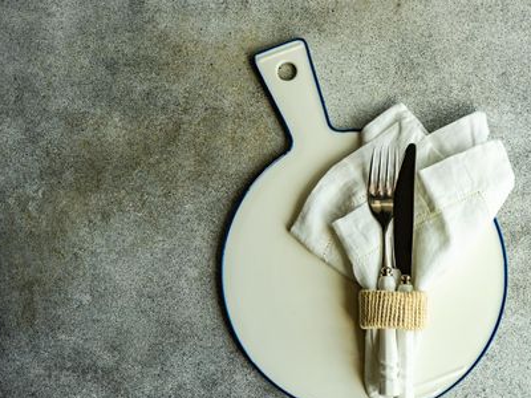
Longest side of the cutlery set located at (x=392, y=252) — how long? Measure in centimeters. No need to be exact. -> 21 cm.
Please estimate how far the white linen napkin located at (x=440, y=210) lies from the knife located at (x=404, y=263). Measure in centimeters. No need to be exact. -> 5 cm.
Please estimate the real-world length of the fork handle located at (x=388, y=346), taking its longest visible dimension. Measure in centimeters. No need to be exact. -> 11 cm.
